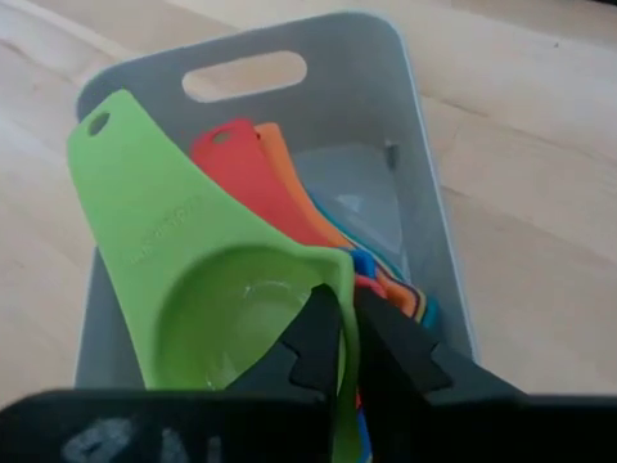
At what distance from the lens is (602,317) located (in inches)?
6.96

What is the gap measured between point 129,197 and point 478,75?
8.15 inches

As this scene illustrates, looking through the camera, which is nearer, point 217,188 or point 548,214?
point 217,188

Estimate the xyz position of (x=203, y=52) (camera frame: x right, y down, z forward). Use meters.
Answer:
(-0.043, -0.073, 0.170)

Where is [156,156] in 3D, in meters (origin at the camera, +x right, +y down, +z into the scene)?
(-0.045, -0.022, 0.124)

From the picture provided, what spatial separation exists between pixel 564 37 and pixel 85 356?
0.291 m

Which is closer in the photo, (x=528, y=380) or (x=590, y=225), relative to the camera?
(x=528, y=380)

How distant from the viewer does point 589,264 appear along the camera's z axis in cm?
18.7

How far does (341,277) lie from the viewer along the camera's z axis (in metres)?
0.103

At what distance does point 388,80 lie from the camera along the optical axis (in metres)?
0.172

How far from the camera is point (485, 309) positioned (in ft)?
0.617

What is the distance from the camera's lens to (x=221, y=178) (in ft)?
0.537

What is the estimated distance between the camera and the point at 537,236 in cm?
19.6

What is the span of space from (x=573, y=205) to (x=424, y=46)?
12.8 cm

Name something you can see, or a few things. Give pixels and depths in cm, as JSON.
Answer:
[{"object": "green measuring cup", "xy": [172, 275], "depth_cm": 10.8}]

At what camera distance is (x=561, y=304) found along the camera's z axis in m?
0.182

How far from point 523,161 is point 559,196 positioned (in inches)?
0.97

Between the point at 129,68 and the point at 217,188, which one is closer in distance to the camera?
the point at 217,188
